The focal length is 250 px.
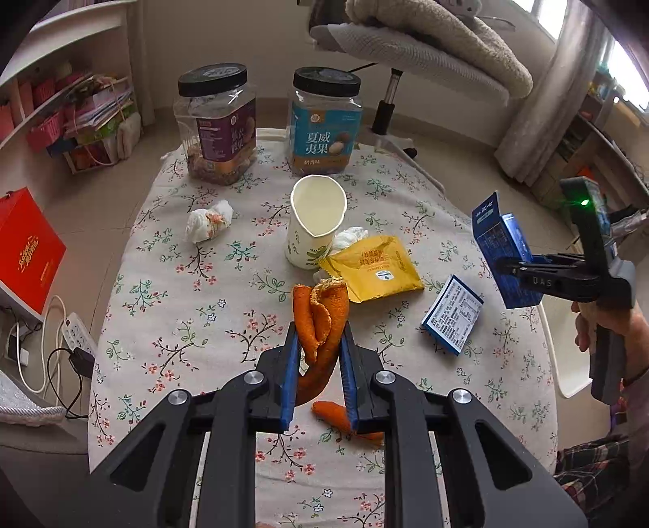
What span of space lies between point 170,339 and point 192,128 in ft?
0.843

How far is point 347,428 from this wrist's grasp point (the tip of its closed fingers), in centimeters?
11.4

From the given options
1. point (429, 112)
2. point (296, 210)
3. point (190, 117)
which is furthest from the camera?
point (429, 112)

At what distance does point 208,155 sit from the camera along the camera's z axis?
0.953 ft

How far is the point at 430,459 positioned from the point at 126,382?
0.870 ft

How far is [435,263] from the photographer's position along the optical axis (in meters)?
0.312

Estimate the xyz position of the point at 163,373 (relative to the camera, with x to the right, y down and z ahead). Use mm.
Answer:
(-150, 100, 191)

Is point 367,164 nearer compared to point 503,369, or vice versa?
point 503,369

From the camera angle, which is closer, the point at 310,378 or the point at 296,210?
the point at 310,378

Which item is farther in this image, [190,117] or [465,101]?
[465,101]

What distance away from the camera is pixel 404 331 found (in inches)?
10.00

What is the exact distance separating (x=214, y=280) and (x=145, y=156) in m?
0.942

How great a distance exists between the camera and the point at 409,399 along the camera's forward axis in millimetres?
64

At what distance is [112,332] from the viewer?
0.645ft

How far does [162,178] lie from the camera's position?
0.331 metres

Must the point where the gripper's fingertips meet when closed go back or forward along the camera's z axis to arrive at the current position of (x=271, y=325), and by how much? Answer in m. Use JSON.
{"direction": "forward", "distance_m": 0.106}

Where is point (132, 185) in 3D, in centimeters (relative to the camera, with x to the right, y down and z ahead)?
(-67.6, -30.2, 68.0)

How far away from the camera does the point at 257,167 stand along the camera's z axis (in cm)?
36.2

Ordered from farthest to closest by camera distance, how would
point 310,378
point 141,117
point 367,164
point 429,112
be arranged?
point 429,112 → point 141,117 → point 367,164 → point 310,378

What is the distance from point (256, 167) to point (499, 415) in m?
0.487

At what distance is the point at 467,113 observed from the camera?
1.032m

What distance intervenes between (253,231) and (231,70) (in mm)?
214

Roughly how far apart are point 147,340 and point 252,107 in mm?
322

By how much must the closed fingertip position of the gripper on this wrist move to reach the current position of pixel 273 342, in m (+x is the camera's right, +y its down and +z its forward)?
(-0.043, 0.035, 0.097)

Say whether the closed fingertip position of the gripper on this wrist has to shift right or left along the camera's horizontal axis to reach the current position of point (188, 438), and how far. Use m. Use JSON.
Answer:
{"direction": "left", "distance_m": 0.037}

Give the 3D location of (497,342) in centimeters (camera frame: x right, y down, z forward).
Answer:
(23.2, 9.5, 25.7)

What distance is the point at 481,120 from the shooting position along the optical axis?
3.447 ft
